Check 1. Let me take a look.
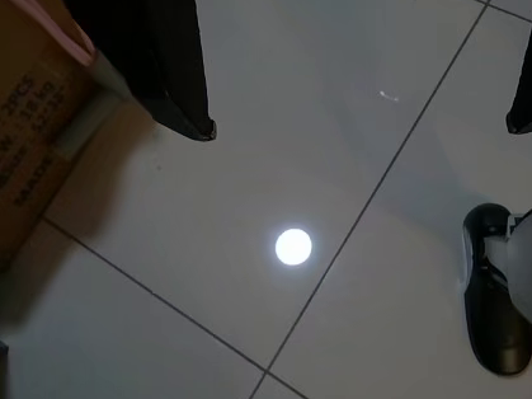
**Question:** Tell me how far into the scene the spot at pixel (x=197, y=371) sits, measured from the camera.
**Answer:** ~24.6 in

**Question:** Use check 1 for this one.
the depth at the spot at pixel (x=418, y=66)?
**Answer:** ~24.8 in

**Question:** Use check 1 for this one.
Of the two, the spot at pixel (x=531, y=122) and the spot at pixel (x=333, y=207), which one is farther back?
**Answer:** the spot at pixel (x=333, y=207)

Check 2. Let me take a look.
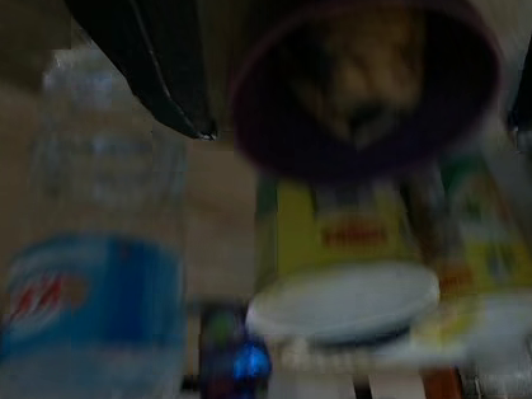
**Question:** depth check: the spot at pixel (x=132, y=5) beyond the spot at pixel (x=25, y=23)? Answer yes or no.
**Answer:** no

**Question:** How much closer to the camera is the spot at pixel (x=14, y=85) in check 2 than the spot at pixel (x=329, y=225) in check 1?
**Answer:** 15.6 in

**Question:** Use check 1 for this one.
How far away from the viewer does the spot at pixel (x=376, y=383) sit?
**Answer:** ~22.8 in

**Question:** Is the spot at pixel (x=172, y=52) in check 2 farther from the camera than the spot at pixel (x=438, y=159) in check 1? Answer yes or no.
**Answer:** no

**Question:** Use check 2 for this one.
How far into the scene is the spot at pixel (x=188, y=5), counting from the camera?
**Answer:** ~3.4 in

